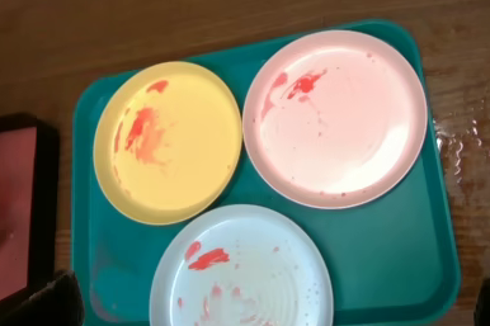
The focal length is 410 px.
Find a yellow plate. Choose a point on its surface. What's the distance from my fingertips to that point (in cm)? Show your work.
Where the fingertips would meet: pixel (276, 292), depth ≈ 9.5 cm
Yellow plate: pixel (169, 126), depth ≈ 48.1 cm
Ahead = object depth - fingertip depth = 48.1 - 9.5 = 38.6 cm
Right of the fingertips ≈ -12.5 cm
Down from the fingertips ≈ -5.3 cm
Distance = sqrt(ahead^2 + right^2 + down^2) = sqrt(38.6^2 + (-12.5)^2 + (-5.3)^2) = 40.9 cm
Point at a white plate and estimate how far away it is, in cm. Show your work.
Pixel: (243, 299)
Edges: (151, 288), (330, 288)
Apparent span = 330 - 151 = 179 px
Physical span ≈ 18.4 cm
Depth = focal length * physical span / apparent span = 410 * 18.4 / 179 = 42.1 cm
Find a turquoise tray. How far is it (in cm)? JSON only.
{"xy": [386, 242], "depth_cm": 39.6}
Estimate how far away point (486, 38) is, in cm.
41.1
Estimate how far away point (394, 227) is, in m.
0.40
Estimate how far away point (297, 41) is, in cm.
44.3
